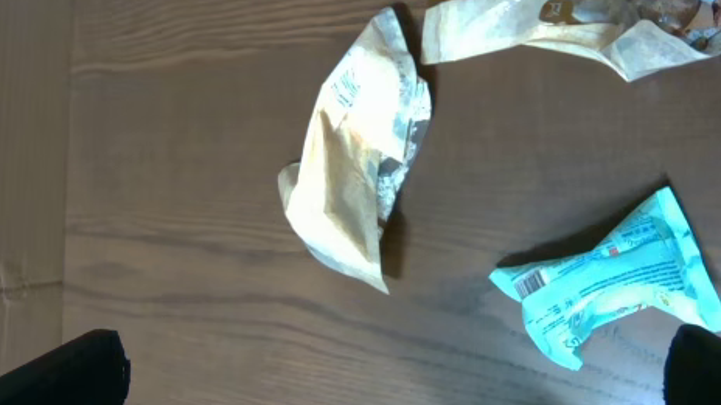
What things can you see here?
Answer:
Two crumpled cream-coloured wrappers, a teal packet, a brown wooden surface and two black gripper tips.
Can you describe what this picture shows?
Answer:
A view looking down from a gripper at a few crumpled wrappers and packets scattered on a brown wood-grain surface.
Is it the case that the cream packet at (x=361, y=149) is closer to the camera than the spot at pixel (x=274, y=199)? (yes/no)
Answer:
yes
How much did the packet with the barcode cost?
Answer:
Can't tell from the photo.
